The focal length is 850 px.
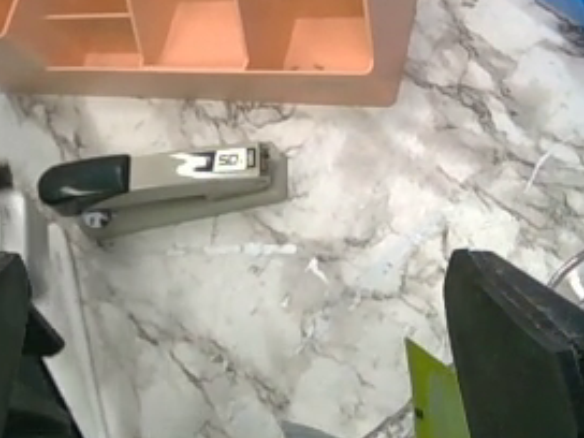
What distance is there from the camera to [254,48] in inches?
20.00

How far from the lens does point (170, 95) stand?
56.7 cm

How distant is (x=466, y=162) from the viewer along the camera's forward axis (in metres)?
0.470

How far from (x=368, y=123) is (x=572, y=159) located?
0.395 ft

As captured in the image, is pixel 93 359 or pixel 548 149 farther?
pixel 93 359

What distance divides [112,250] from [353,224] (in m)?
0.168

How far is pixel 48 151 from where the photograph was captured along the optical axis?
61.1cm

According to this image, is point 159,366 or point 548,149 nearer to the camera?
point 548,149

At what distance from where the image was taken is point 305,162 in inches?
20.25

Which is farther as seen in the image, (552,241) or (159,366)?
(159,366)

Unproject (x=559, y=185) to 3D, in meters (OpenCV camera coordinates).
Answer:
(0.139, -0.018, 0.444)

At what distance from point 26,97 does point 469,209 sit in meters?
0.360

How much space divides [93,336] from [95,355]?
13 millimetres

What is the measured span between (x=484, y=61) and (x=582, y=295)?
19.8 cm

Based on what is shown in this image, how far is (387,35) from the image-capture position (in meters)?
0.480

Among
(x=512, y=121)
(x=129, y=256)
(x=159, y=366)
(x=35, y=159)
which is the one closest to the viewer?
(x=512, y=121)

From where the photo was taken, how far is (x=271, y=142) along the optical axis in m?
0.529

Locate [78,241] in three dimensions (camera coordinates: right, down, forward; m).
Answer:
(-0.145, 0.015, 0.571)

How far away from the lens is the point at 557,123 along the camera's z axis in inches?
17.92

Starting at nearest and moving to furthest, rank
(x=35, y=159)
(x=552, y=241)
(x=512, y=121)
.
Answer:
1. (x=552, y=241)
2. (x=512, y=121)
3. (x=35, y=159)

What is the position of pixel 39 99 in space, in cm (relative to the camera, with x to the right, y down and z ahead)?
(-19.2, -9.1, 63.3)

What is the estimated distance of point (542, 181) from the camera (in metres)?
0.449

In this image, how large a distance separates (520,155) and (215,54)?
210mm
